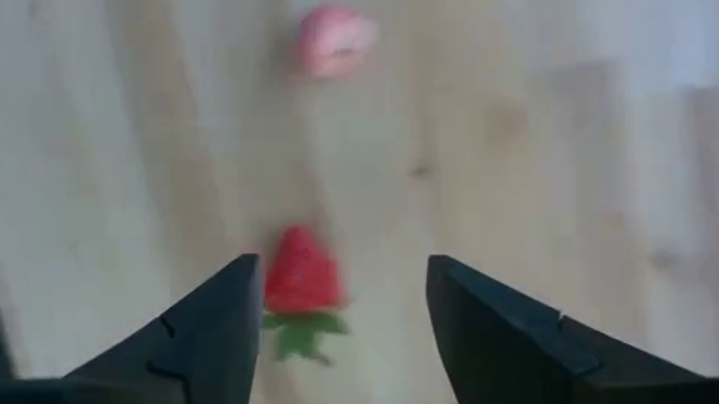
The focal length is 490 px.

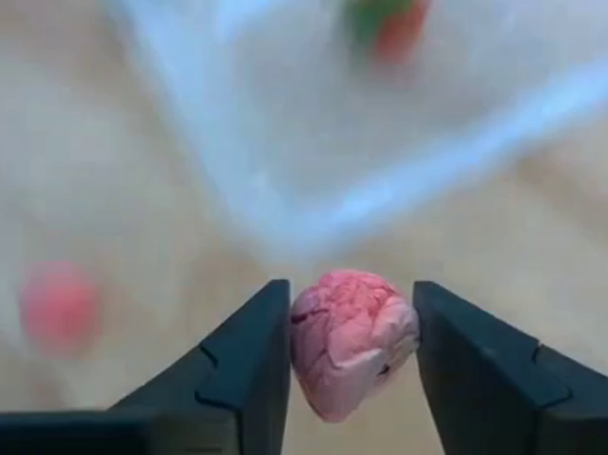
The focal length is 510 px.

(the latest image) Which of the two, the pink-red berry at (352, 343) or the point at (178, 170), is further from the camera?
The point at (178, 170).
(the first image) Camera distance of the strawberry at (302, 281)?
20.0cm.
